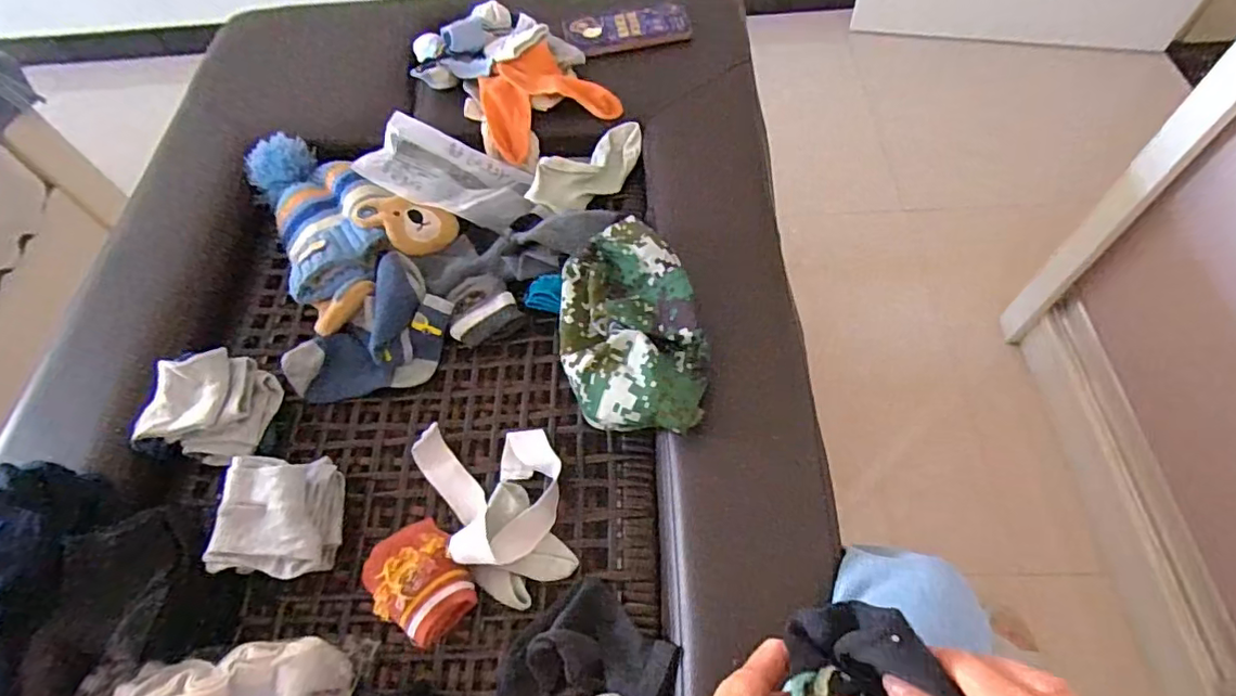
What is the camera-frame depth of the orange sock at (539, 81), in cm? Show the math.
Edge pixels: (489, 153), (608, 89)
Actual span parallel to the image plane ≈ 16.7 cm
Apparent span = √((608 − 489)² + (153 − 89)²) = 135 px
Focal length ≈ 610 px
Depth = focal length × actual span ÷ apparent span = 610 × 16.7 ÷ 135 = 75.5 cm
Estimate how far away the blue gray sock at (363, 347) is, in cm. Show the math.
Edge pixels: (302, 397), (423, 277)
Actual span parallel to the image plane ≈ 18.1 cm
Apparent span = √((423 − 302)² + (397 − 277)²) = 170 px
Depth = focal length × actual span ÷ apparent span = 610 × 18.1 ÷ 170 = 64.9 cm
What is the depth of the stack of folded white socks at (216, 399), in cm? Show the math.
Edge pixels: (157, 363), (279, 409)
Actual span parallel to the image plane ≈ 12.7 cm
Apparent span = √((279 − 157)² + (409 − 363)²) = 130 px
Depth = focal length × actual span ÷ apparent span = 610 × 12.7 ÷ 130 = 59.6 cm
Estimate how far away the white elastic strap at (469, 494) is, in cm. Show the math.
Edge pixels: (416, 464), (561, 464)
Actual span parallel to the image plane ≈ 13.6 cm
Apparent span = 561 − 416 = 145 px
Depth = focal length × actual span ÷ apparent span = 610 × 13.6 ÷ 145 = 57.2 cm
